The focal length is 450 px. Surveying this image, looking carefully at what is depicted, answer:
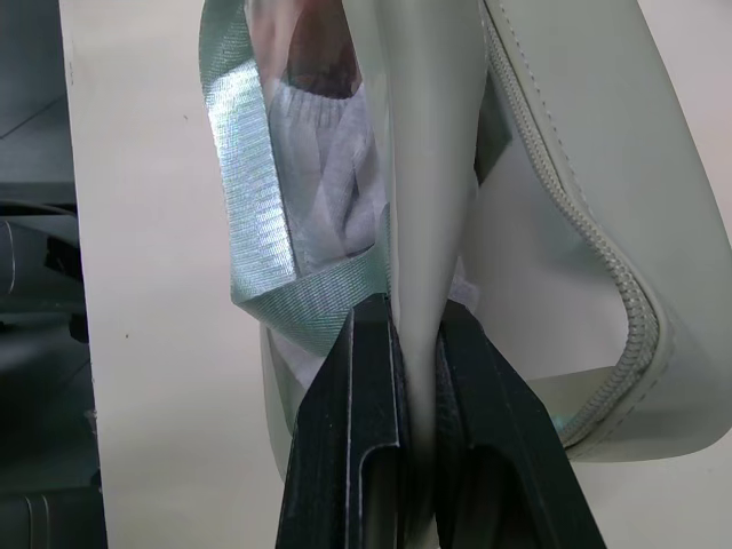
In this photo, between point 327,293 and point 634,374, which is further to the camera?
point 327,293

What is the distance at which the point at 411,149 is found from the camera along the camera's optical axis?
0.071m

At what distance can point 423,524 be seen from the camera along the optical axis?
2.63 inches

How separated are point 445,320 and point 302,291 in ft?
0.167

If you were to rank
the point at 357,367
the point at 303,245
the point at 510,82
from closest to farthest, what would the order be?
1. the point at 357,367
2. the point at 510,82
3. the point at 303,245

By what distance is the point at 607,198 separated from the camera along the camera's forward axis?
0.285 ft

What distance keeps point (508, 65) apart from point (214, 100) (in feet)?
0.359

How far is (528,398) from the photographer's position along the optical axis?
2.46 inches

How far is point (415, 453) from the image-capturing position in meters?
0.066

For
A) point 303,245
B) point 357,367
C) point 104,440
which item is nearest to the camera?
point 357,367

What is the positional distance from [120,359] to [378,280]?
0.500 feet

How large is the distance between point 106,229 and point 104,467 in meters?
0.108

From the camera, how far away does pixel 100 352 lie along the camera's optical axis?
200mm

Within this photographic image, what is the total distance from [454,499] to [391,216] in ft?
0.139

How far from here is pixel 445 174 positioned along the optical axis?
70 mm

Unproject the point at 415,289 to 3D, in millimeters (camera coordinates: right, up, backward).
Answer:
(8, -3, -70)

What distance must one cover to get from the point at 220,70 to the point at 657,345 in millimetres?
155

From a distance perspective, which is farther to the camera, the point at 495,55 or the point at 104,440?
the point at 104,440

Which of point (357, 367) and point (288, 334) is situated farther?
point (288, 334)

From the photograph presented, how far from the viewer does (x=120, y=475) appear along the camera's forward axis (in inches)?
7.36

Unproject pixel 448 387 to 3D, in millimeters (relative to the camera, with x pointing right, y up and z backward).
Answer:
(12, -16, -63)

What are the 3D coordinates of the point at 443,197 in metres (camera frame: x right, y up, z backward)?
(0.013, 0.012, -0.070)

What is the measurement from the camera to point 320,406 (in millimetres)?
62
